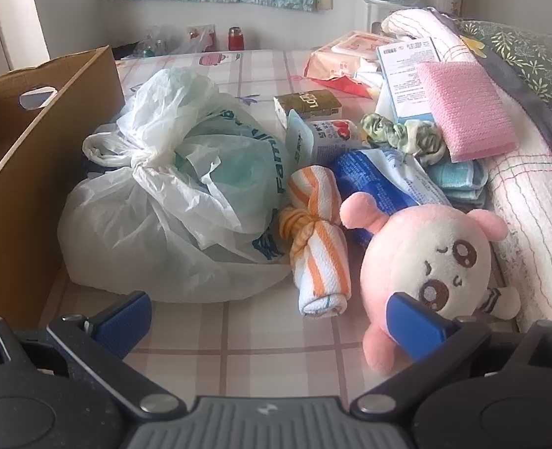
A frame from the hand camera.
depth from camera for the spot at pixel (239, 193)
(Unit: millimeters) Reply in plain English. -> The distance from the camera to the spot at pixel (239, 193) is 235 mm.
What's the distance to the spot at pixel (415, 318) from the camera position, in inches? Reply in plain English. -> The camera sees the spot at pixel (415, 318) at a depth of 4.2 in.
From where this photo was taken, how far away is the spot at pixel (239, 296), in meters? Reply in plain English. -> The distance between the lens and the spot at pixel (239, 296) is 0.242 m.
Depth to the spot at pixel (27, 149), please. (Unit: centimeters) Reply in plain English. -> From where the picture was taken, the spot at pixel (27, 149) is about 23.8 cm away.
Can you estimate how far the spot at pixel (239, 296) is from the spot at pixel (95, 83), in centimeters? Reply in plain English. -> The distance of the spot at pixel (95, 83) from the spot at pixel (239, 296) is about 29.4 cm.
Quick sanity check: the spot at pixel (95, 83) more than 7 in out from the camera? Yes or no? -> Yes.
